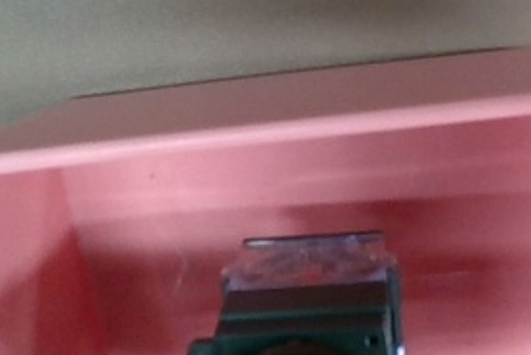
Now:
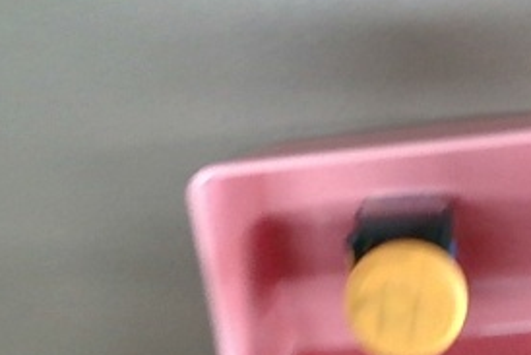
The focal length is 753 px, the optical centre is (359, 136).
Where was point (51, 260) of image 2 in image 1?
out of view
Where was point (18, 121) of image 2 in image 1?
out of view
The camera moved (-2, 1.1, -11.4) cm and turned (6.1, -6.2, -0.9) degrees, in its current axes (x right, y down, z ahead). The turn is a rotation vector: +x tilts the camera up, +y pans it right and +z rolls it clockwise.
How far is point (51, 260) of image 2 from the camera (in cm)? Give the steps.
Match in image 1: out of view, so can't triangulate
Depth by eye ~ 32.7 cm
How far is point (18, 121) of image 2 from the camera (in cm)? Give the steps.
Match in image 1: out of view, so can't triangulate
Depth by eye ~ 31.5 cm
